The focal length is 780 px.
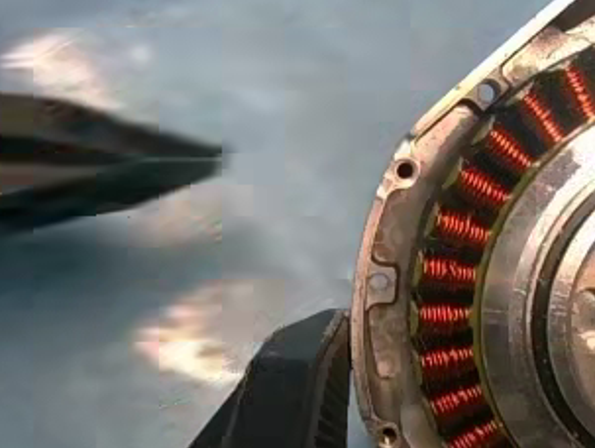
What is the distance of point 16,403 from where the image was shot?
6.02 inches

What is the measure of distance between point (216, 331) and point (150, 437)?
0.024 m

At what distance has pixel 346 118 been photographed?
0.179 metres

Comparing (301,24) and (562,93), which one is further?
(301,24)

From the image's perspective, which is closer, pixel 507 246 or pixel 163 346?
pixel 507 246

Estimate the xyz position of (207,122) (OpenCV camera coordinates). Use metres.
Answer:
(-0.019, -0.022, 0.177)

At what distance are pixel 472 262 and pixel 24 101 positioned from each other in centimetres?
7.6

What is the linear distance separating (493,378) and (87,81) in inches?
4.64

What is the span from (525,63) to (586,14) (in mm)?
10

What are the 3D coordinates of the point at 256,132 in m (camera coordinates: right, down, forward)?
(-0.009, -0.020, 0.177)

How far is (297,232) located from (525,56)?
7.9 centimetres

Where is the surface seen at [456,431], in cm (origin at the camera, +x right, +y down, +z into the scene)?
(2.2, 2.8, 10.4)

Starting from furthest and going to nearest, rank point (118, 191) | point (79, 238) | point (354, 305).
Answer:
point (79, 238) > point (118, 191) > point (354, 305)

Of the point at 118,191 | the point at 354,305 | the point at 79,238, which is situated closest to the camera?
the point at 354,305

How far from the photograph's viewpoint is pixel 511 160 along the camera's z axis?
102 millimetres

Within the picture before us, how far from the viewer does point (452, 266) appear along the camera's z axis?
0.104 m

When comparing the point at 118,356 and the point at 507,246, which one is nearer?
the point at 507,246

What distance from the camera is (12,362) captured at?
0.510 ft

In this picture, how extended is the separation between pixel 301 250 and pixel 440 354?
0.067 metres

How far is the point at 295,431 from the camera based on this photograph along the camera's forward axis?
7.0 cm

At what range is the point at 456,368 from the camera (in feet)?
0.341

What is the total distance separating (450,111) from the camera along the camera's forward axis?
0.328 feet

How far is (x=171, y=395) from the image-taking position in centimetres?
15.4
